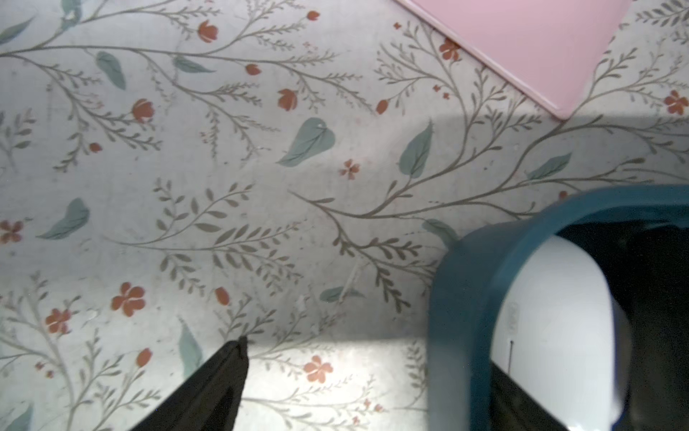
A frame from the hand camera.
Input: What is the distance that the fingertips are from the pink folder?
Output: about 186mm
